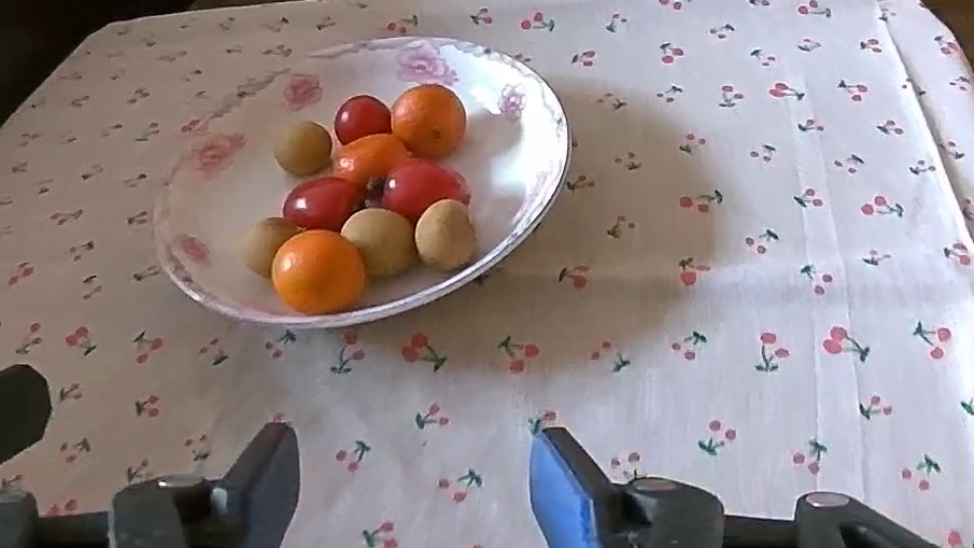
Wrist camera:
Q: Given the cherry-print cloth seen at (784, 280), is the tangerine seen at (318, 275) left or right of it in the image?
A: left
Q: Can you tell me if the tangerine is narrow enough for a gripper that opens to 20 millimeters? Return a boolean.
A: False
